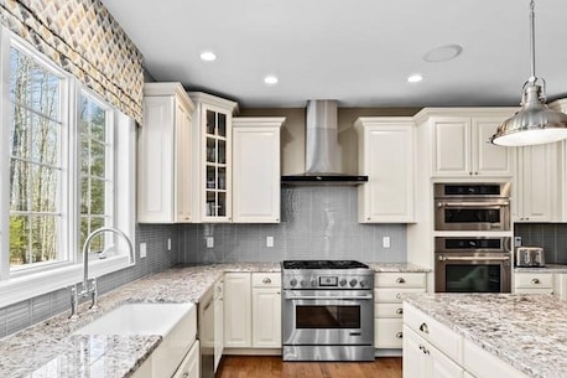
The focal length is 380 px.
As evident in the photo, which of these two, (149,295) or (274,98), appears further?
(274,98)

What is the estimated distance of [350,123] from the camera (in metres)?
4.46

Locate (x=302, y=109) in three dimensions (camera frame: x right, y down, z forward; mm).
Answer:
(210, -898, 4471)

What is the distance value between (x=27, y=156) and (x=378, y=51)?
247 centimetres

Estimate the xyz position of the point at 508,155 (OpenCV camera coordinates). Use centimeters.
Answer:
(216, -31, 384)

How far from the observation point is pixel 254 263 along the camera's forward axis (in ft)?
13.7

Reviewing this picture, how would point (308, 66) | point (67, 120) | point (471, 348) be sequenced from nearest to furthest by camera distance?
point (471, 348), point (67, 120), point (308, 66)

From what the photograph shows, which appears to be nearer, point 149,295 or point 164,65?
point 149,295

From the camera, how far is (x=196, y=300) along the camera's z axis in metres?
2.17

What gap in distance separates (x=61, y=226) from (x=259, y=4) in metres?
1.72

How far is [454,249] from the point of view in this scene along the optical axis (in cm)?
374

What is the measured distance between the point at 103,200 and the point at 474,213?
3332 mm

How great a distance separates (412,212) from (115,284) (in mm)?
2952

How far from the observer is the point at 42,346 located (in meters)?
1.31

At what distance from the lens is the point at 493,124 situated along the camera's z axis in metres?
3.85

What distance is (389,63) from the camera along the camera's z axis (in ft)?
10.7

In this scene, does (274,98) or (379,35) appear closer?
(379,35)

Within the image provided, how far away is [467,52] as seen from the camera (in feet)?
10.1

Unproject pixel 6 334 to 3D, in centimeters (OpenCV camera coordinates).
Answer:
(-111, 58, 141)

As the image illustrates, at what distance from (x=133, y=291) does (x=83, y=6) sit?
1.65 metres

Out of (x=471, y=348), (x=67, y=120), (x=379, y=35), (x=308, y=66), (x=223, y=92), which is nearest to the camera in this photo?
(x=471, y=348)

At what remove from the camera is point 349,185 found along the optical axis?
4.29 metres

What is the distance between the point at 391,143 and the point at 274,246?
5.51 ft
